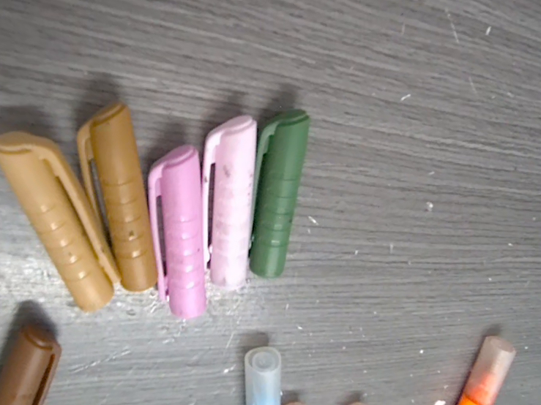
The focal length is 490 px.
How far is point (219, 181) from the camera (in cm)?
16.1
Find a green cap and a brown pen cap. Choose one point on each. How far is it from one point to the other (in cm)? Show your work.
Green cap: at (282, 145), depth ≈ 16.5 cm
Brown pen cap: at (28, 367), depth ≈ 15.9 cm
Gap in the image plane ≈ 10.7 cm
Depth gap = 16.5 - 15.9 = 0.6 cm
Distance = sqrt(gap in the image plane^2 + depth gap^2) = sqrt(10.7^2 + 0.6^2) = 10.7 cm
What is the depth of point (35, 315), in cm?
16.5
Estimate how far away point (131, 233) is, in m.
0.15
